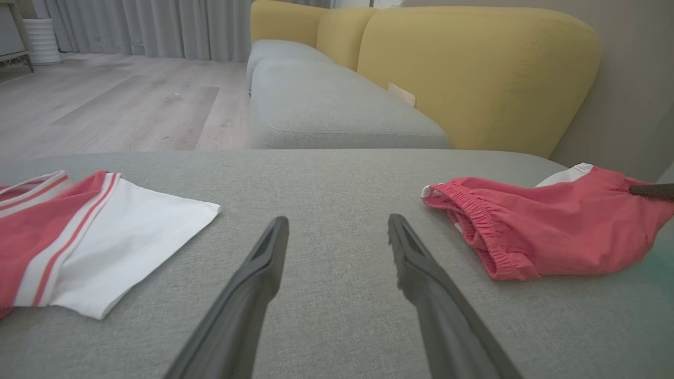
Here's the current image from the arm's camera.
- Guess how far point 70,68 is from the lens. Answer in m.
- 2.151 meters
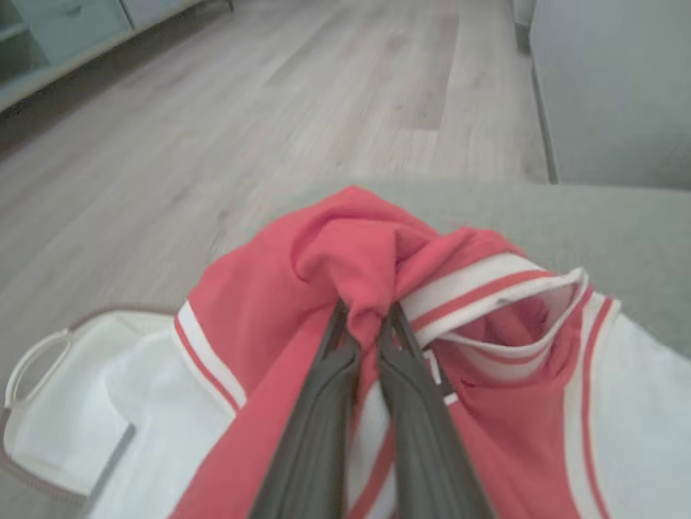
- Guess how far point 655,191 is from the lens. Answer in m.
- 0.246 meters
